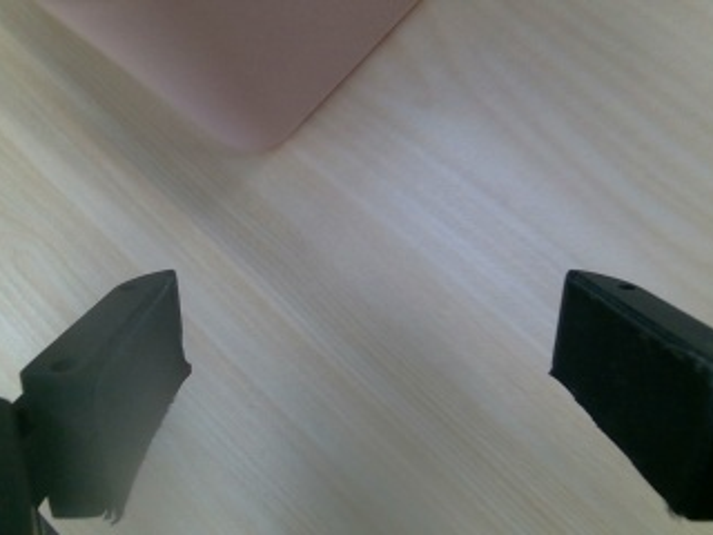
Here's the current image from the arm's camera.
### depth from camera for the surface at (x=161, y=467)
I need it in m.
0.204

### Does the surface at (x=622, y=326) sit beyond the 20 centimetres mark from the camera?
nope

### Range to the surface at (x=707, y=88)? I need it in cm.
19.1

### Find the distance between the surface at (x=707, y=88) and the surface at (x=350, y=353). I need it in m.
0.171

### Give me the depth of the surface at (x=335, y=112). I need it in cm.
20.2

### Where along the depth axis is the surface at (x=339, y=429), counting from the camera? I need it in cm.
20.0

